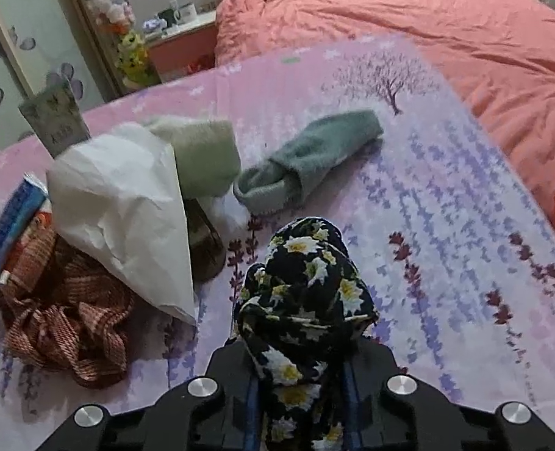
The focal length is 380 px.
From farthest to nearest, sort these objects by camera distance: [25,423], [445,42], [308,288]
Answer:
[445,42] > [25,423] > [308,288]

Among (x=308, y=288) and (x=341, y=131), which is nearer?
(x=308, y=288)

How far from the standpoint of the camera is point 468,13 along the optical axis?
3.663 ft

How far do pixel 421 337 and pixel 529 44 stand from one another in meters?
1.162

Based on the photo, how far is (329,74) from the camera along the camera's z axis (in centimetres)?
36.6

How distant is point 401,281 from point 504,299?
0.184ft

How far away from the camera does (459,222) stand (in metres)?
0.202

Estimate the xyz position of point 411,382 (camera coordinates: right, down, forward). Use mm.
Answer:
(30, 35, 75)

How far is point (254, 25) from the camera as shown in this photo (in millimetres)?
1352

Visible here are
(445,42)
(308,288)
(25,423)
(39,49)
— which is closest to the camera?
(308,288)

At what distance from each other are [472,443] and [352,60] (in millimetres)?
395

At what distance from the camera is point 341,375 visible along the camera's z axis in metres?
0.085

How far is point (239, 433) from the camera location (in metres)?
0.068

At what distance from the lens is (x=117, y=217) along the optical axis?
194 mm

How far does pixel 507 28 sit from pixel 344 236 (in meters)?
1.237

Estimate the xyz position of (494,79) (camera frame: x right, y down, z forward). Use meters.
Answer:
(0.527, -0.361, 0.764)

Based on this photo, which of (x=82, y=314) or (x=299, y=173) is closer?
(x=82, y=314)

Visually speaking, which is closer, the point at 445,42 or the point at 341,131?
the point at 341,131

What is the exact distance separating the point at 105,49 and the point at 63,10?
0.403 m

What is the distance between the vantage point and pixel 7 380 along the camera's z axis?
198 millimetres

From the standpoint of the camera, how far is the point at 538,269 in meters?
0.167

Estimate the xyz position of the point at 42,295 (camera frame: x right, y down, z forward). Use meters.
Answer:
(-0.141, 0.041, 0.191)

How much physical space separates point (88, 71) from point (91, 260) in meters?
2.218
